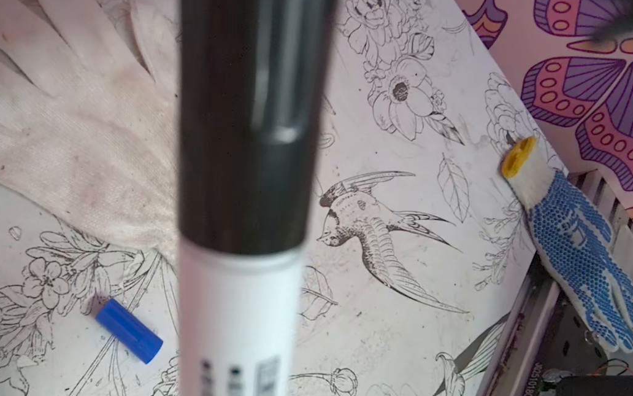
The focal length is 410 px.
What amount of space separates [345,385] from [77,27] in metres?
0.258

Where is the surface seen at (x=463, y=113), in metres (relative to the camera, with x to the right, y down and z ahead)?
(0.132, -0.071, 0.451)

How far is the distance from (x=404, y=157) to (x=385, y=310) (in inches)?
5.00

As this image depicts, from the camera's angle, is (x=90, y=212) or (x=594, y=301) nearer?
(x=90, y=212)

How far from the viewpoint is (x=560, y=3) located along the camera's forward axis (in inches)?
20.33

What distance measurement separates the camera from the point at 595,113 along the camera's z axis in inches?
22.12

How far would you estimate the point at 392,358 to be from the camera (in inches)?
11.66

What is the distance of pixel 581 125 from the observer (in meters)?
0.572

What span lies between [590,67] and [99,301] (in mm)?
552

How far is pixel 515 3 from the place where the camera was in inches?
20.81

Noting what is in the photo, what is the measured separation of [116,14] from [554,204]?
0.430 m

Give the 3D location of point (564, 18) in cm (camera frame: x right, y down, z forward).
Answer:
(24.3, -16.6, 52.2)

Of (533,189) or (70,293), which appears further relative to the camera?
(533,189)

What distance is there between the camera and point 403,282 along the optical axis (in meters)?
0.327

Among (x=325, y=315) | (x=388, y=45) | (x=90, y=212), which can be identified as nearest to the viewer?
(x=90, y=212)

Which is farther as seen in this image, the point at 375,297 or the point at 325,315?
the point at 375,297

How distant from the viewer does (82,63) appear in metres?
0.219

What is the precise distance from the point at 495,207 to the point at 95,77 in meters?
0.363

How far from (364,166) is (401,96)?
8.9cm

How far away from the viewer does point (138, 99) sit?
0.232 metres

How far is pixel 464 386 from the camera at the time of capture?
333 mm

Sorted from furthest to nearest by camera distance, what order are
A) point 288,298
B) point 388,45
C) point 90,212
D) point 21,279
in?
point 388,45
point 90,212
point 21,279
point 288,298

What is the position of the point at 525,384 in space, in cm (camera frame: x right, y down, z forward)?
(16.3, 14.3, 36.5)
